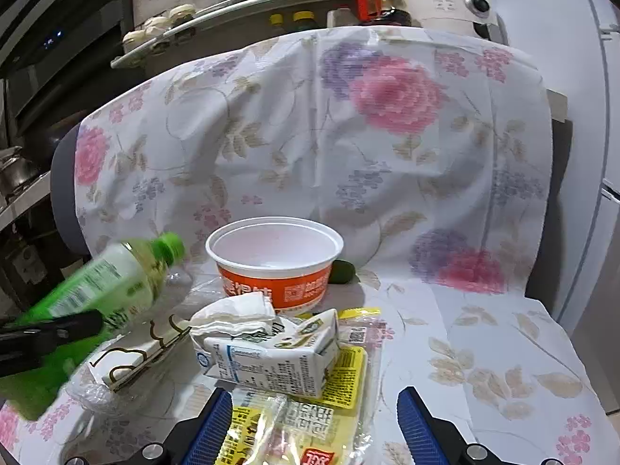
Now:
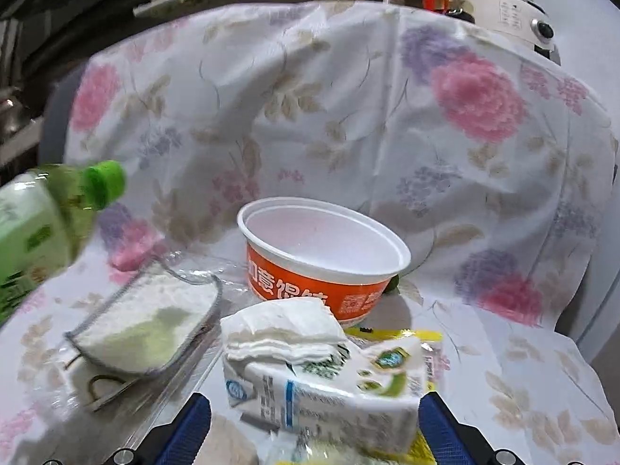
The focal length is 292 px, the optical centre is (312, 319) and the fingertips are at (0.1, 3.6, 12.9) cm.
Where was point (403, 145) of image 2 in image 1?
[334, 156]
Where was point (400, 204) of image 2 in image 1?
[343, 206]
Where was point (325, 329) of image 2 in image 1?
[257, 311]
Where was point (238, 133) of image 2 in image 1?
[205, 174]
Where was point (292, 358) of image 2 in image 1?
[233, 332]
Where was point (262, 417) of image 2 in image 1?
[222, 377]
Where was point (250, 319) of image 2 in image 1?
[208, 310]
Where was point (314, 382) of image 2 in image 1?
[246, 345]
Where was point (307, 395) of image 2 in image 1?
[239, 353]
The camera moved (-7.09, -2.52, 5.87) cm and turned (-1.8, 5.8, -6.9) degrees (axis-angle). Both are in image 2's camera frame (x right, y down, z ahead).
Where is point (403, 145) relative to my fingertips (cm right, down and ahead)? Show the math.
Same point in image 1: (334, 156)
Lens distortion: too large to triangulate
Depth by eye ≈ 24.2 cm
Right of the camera ≈ 9.0 cm
Down from the camera ≈ -17.2 cm
Offset = (right, down, depth) − fingertips = (9.0, -17.2, 24.2) − (0.1, 3.6, 12.9) = (8.9, -20.8, 11.3) cm
Would closing now pinch that exact spot? no
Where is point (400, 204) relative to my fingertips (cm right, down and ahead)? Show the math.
Same point in image 1: (343, 206)
Lens distortion: too large to triangulate
Depth by eye ≈ 27.7 cm
Right of the camera ≈ 9.1 cm
Down from the camera ≈ -12.0 cm
Offset = (right, down, depth) − fingertips = (9.1, -12.0, 27.7) − (0.1, 3.6, 12.9) = (9.0, -15.6, 14.8) cm
Would closing now pinch that exact spot? no
